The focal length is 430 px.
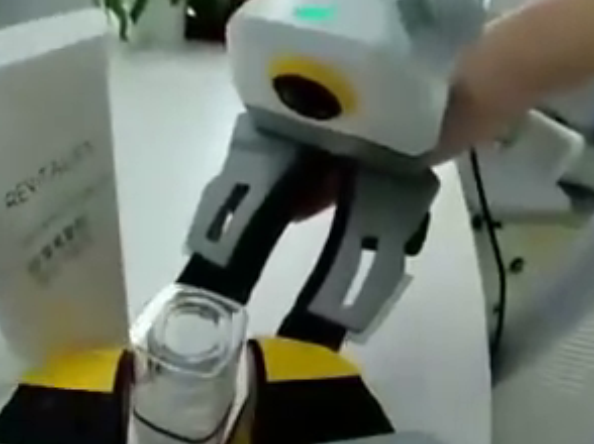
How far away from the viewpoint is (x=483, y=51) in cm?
18.3

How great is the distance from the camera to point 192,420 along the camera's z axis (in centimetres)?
11.7

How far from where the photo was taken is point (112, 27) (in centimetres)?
102.9

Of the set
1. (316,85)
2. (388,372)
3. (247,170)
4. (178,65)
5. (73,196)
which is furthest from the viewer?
(178,65)

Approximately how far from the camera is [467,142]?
0.194m

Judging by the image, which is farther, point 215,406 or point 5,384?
point 5,384

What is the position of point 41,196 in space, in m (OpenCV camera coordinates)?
(-0.057, -0.004, 0.084)

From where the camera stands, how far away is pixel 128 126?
1.594 feet

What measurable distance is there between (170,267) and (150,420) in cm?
19.0

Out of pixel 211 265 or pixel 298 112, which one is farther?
pixel 211 265

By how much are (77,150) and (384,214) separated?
0.108 meters

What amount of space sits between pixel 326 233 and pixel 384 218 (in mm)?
212

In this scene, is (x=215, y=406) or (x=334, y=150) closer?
(x=215, y=406)

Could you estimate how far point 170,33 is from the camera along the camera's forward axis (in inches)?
33.31

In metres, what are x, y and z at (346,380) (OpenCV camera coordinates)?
(0.013, 0.036, 0.092)

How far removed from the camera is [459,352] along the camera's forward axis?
274 mm

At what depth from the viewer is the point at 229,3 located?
2.848 ft

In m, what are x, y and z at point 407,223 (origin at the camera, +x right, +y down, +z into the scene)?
(0.041, 0.001, 0.155)

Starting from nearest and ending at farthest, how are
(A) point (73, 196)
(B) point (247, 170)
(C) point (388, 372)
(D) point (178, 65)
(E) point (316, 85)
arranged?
1. (A) point (73, 196)
2. (E) point (316, 85)
3. (B) point (247, 170)
4. (C) point (388, 372)
5. (D) point (178, 65)

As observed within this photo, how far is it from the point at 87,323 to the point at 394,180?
0.116m

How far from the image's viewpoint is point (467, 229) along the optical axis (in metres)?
0.402

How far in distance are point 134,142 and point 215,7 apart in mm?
571
